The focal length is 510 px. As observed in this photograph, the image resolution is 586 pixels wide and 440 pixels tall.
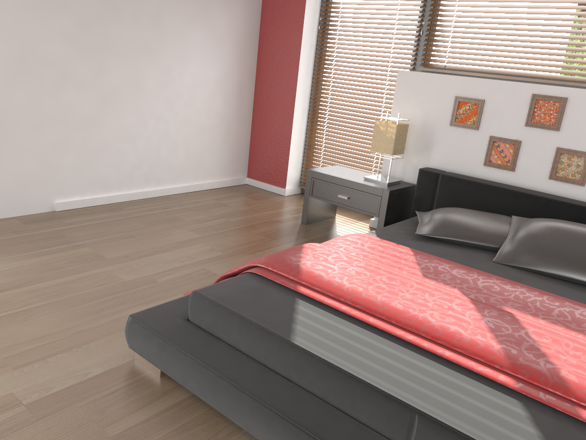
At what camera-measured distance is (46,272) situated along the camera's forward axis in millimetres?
2586

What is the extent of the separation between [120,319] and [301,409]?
1.08m

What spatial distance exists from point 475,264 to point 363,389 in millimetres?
1290

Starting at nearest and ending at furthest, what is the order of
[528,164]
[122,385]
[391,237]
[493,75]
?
1. [122,385]
2. [391,237]
3. [528,164]
4. [493,75]

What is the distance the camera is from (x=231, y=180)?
477 centimetres

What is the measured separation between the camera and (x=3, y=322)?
82.5 inches

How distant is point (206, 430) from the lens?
1622 mm

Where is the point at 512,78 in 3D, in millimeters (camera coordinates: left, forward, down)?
(-1488, 3442, -961)

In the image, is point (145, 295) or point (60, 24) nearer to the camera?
point (145, 295)

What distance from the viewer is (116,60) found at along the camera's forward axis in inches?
141

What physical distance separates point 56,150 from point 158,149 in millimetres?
827

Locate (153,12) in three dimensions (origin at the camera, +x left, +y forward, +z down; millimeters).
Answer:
(1020, 3715, -1519)

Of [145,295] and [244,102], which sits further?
[244,102]

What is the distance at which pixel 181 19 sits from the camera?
3.91 metres

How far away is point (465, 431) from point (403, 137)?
2.54 meters

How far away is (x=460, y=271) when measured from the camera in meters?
2.27

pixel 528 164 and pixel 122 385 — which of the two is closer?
pixel 122 385

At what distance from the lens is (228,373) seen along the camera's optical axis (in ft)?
5.28

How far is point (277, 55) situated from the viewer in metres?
4.49

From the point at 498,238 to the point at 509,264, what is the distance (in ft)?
0.72

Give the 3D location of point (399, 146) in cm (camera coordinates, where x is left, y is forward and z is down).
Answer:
(-74, 353, -51)

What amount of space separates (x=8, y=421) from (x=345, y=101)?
136 inches

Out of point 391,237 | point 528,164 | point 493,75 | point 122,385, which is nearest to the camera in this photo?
point 122,385
